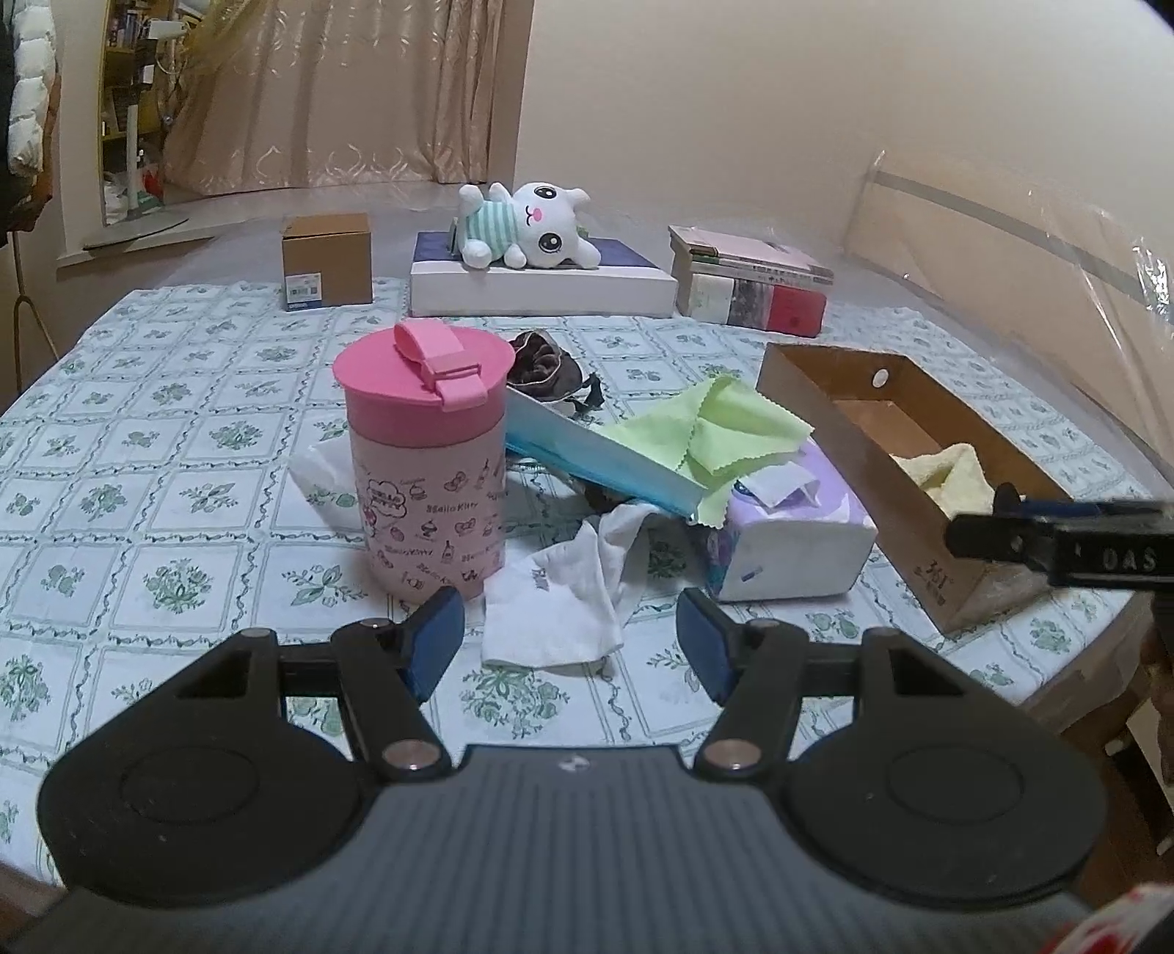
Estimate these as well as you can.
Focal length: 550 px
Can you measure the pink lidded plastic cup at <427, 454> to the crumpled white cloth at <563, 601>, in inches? roughly 4.7 inches
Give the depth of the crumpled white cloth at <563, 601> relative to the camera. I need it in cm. roughly 30.7 centimeters
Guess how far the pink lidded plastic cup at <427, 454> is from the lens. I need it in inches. roughly 9.7 inches
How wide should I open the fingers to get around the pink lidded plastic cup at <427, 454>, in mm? roughly 79 millimeters
